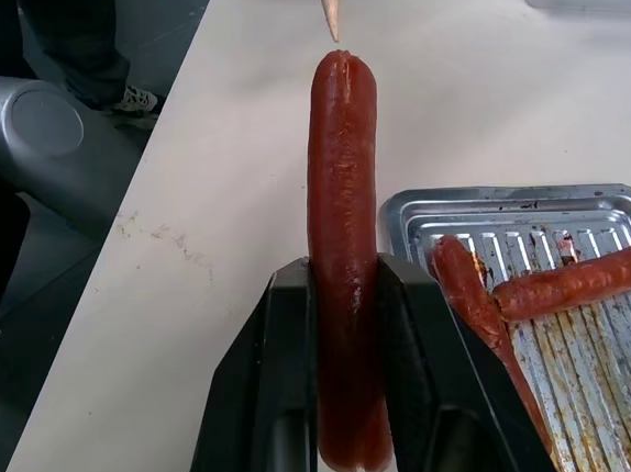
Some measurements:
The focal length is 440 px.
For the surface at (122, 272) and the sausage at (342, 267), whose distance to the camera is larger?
surface at (122, 272)
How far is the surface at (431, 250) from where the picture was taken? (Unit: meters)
0.201
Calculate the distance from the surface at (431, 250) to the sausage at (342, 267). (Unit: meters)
0.123
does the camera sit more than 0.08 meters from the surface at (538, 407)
Yes
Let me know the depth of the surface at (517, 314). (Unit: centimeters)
18.0
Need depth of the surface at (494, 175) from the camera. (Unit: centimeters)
22.7
